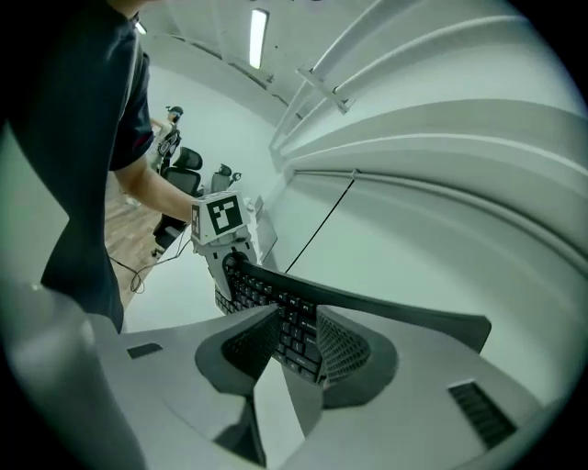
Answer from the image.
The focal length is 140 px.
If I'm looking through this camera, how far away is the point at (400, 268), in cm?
52.0 cm

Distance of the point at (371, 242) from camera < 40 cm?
No

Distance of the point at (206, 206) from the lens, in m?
0.181 m

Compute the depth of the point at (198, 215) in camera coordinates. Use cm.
18.4 cm

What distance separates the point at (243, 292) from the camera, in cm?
21.4 cm

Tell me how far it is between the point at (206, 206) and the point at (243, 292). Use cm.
14.7 cm

